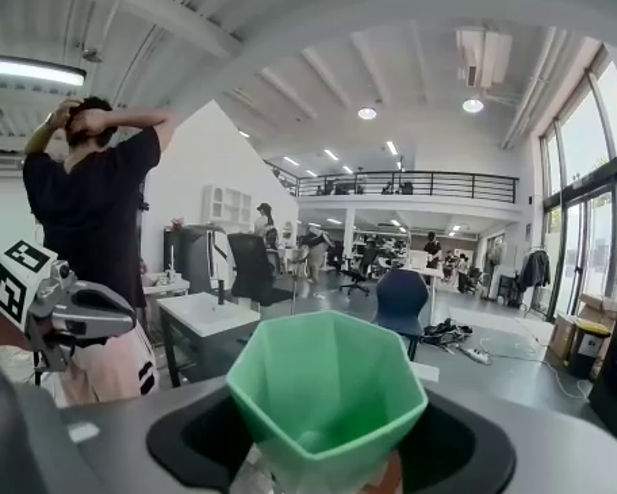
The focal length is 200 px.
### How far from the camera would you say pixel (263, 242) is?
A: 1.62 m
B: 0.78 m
A

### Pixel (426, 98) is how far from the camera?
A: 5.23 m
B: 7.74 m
A

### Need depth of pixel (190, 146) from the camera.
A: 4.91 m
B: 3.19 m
B

